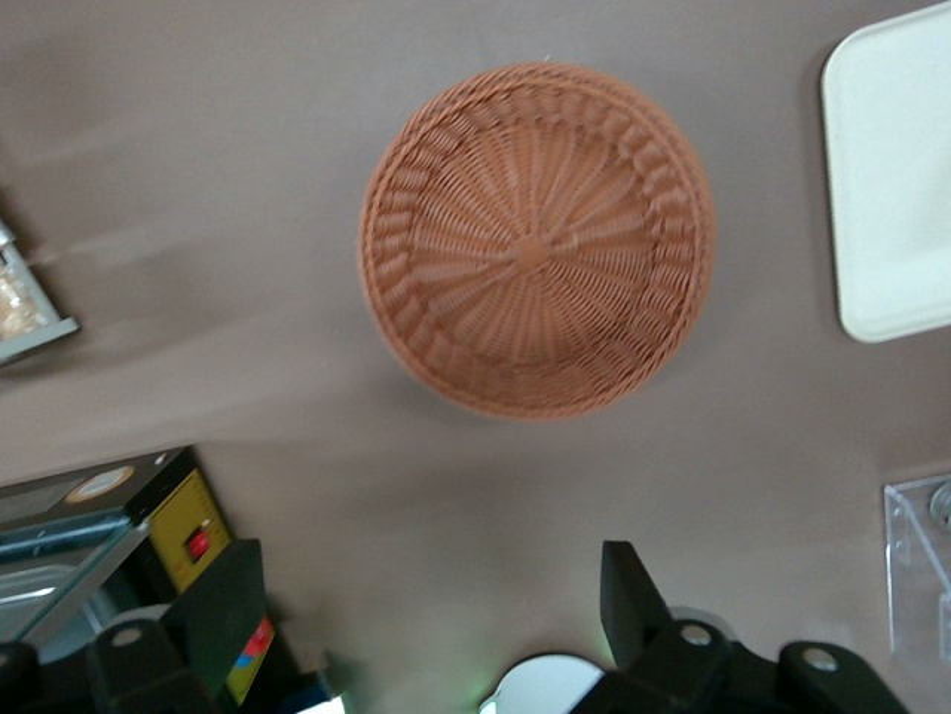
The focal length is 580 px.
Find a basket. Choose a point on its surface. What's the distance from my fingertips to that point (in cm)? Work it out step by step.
Where the fingertips would meet: at (436, 549), depth ≈ 16.3 cm
Basket: at (537, 222), depth ≈ 50.7 cm
Forward = object depth − fingertip depth = 50.7 − 16.3 = 34.4 cm
Right of the fingertips ≈ 6.3 cm
Down from the fingertips ≈ -17.7 cm
Distance = √(forward² + right² + down²) = √(34.4² + 6.3² + (-17.7)²) = 39.2 cm
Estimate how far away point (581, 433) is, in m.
0.59
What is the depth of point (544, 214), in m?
0.50
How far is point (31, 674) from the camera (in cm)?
10.2
